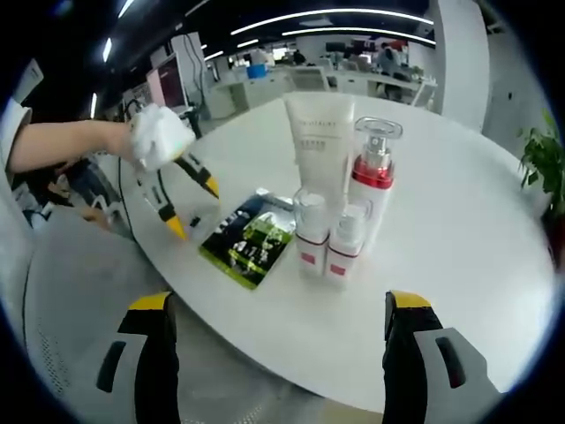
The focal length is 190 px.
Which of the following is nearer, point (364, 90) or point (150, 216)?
point (150, 216)

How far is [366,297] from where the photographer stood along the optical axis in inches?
7.31

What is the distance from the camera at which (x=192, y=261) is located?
0.846ft

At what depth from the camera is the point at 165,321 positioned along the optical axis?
0.066m

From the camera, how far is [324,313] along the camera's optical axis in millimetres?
183

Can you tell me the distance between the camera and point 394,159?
367mm

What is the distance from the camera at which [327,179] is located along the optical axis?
17.1cm

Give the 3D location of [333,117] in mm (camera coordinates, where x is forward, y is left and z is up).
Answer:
(134, -43, 77)

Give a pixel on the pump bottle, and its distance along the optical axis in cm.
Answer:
(371, 190), 14.4 cm

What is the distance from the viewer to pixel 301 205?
0.468 feet

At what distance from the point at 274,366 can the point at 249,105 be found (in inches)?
127.79

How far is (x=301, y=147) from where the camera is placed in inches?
6.40

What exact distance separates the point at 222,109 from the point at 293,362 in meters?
3.789

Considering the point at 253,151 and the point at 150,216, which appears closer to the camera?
the point at 150,216

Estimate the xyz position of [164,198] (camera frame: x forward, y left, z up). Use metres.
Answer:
(0.235, 0.167, 0.022)

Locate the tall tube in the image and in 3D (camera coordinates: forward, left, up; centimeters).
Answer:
(320, 140), at (15.1, -3.5, 6.3)

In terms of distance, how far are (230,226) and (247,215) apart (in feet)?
0.107

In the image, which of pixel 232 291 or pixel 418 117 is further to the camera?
pixel 418 117

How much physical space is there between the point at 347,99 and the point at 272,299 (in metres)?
0.218
